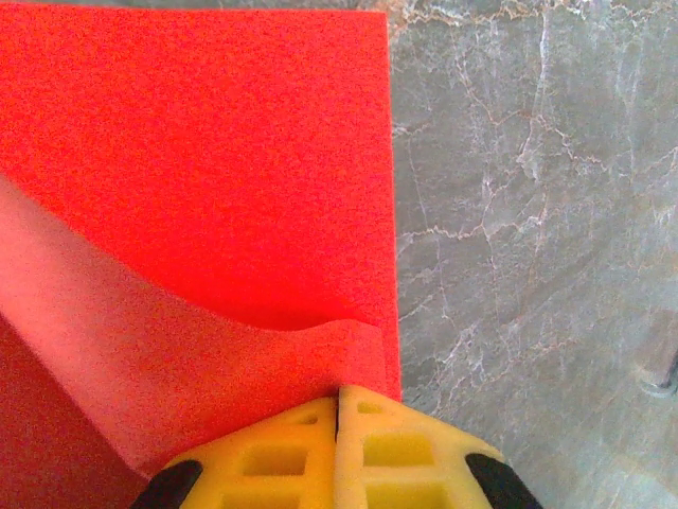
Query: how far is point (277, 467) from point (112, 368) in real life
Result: Going straight from point (112, 368) to point (277, 467) covers 27 mm.
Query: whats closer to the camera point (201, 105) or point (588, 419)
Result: Depth-wise, of point (201, 105) and point (588, 419), the nearer is point (201, 105).
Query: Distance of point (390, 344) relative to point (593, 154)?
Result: In the real scene, point (593, 154) and point (390, 344) are separated by 110 mm, point to point.
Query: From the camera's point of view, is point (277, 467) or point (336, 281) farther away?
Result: In this photo, of point (336, 281) and point (277, 467), the more distant one is point (336, 281).
